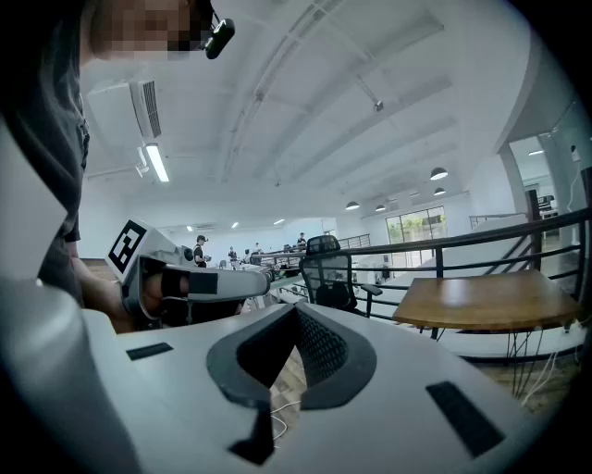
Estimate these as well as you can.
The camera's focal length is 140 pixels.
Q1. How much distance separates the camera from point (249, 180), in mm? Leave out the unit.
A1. 4056

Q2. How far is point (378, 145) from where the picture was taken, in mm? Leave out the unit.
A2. 3227

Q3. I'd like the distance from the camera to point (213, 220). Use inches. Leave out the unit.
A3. 145.9

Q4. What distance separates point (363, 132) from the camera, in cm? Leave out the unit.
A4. 279.5

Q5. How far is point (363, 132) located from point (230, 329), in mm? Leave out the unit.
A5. 4167

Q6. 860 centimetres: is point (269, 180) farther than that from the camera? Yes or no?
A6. No

